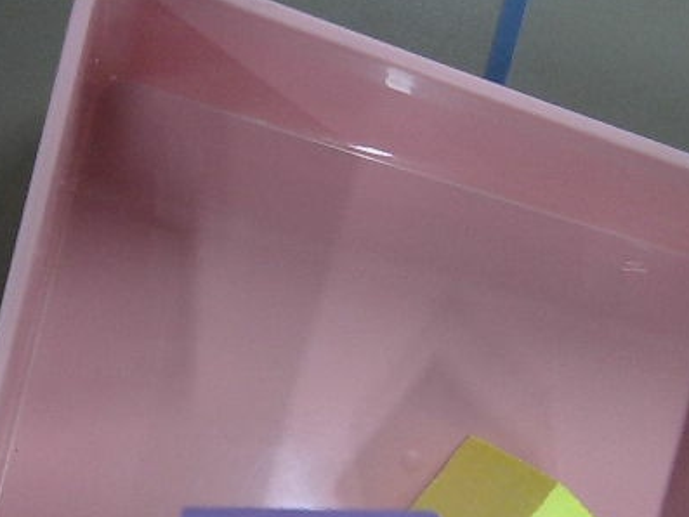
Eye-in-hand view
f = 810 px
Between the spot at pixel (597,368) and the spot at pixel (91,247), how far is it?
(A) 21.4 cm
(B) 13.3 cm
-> A
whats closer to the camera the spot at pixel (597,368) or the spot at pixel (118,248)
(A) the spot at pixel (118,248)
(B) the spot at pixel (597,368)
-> A
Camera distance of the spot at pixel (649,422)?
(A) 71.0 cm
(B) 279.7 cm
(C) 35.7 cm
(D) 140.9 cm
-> C
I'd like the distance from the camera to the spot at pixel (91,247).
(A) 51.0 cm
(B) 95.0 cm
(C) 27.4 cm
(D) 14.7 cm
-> C
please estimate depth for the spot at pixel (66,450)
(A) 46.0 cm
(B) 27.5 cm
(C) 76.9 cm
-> B
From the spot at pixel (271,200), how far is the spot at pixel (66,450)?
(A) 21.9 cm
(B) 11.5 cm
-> B
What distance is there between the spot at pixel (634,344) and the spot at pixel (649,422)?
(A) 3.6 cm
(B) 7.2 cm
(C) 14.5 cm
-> A
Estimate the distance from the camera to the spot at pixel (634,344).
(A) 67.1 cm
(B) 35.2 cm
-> B
